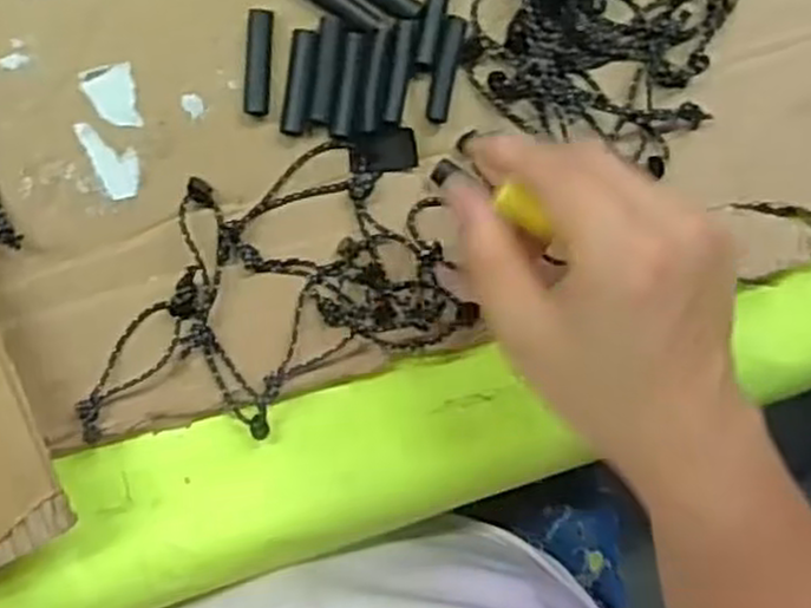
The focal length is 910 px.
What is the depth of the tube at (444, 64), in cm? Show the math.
Edges: (457, 17), (433, 124)
True size: about 4.1 cm
Apparent size = sqrt((457 - 433)^2 + (124 - 17)^2) = 110 px
Depth = focal length * true size / apparent size = 910 * 4.1 / 110 = 33.9 cm
